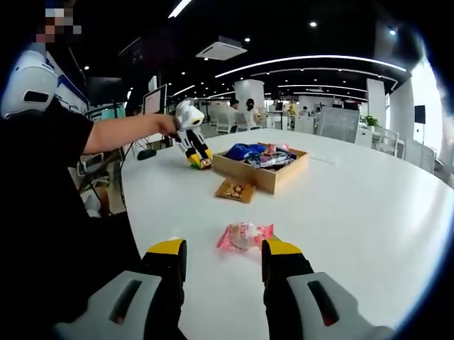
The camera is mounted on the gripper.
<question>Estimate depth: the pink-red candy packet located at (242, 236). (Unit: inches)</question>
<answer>6.6 in</answer>
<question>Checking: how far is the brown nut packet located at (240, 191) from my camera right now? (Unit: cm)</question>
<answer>29.2 cm</answer>
